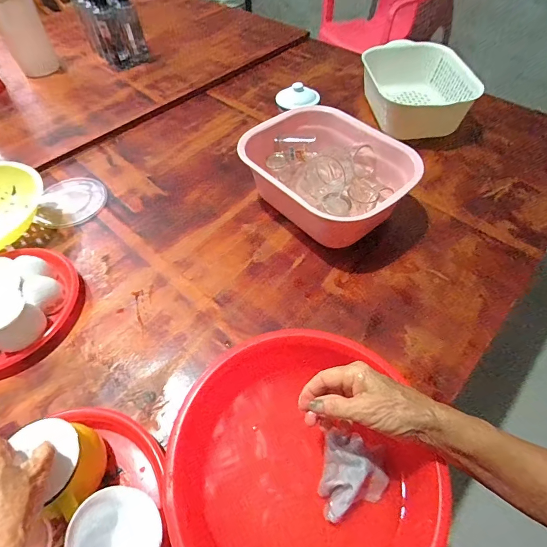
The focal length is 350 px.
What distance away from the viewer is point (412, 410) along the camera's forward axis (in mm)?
313

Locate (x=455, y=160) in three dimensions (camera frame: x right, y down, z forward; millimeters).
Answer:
(369, -230, 706)

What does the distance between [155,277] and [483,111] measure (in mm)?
822

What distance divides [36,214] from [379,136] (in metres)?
0.68

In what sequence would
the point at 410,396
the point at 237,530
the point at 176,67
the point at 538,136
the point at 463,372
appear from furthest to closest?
1. the point at 176,67
2. the point at 538,136
3. the point at 463,372
4. the point at 237,530
5. the point at 410,396

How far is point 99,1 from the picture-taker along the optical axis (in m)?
0.92

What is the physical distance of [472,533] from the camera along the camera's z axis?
756 mm

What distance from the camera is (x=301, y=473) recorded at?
41.3cm

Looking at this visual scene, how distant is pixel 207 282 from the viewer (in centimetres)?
58.6

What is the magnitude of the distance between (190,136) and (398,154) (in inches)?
19.51

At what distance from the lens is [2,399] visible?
0.49 meters

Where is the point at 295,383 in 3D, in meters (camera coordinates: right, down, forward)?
(0.028, 0.139, 0.438)

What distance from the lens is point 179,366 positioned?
0.51 m

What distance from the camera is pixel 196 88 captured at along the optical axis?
3.123 feet

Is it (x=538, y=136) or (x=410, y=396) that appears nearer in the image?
(x=410, y=396)

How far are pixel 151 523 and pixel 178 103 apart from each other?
0.92 m

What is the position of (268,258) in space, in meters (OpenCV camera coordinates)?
(-0.009, -0.027, 0.612)

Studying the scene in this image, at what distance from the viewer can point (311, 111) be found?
25.75 inches

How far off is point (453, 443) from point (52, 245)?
705 mm

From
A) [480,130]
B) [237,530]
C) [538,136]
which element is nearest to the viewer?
[237,530]

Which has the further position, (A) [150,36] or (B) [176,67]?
(A) [150,36]

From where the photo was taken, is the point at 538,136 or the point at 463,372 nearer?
the point at 463,372

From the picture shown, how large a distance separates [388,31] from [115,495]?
1686mm
